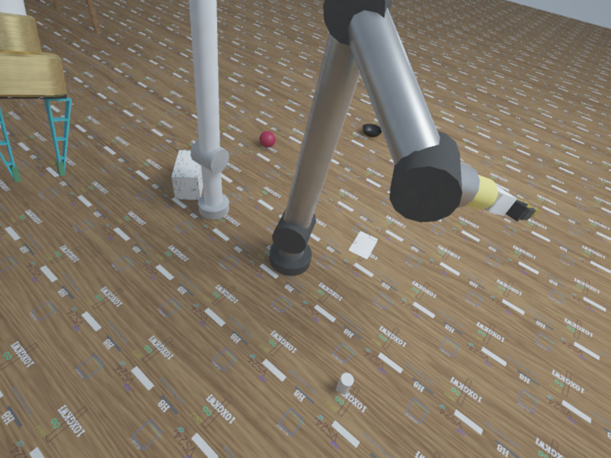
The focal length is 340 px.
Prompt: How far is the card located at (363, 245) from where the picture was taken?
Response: around 932 mm

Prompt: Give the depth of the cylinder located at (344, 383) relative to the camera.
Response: around 624 mm

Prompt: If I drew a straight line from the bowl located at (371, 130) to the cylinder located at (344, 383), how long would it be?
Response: around 1030 mm

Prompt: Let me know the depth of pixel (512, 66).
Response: around 2243 mm

